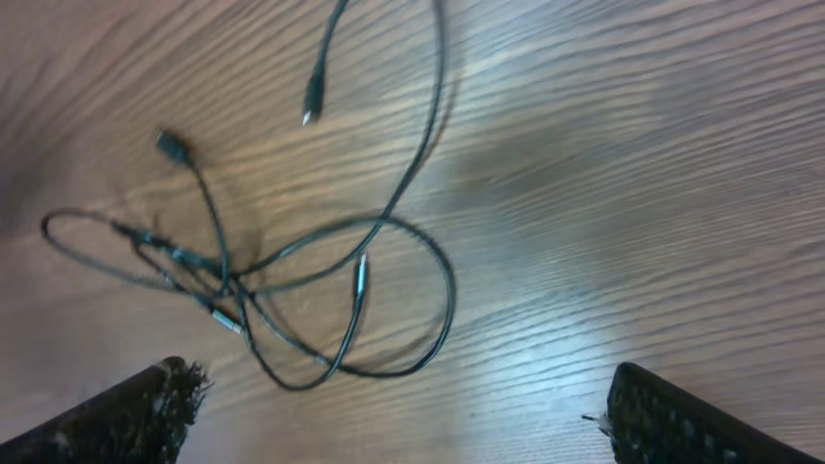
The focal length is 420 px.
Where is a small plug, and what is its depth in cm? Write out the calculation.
Location: (170, 143)
Opposite edges: (157, 135), (190, 160)
Size in the image = √((190 - 157)² + (160 - 135)²) = 41 px
Real size ≈ 3.1 cm
Depth = focal length × real size / size in the image = 420 × 3.1 / 41 = 31.8 cm
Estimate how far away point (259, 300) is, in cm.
35.3
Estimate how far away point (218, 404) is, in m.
0.398
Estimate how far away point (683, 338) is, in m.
0.283
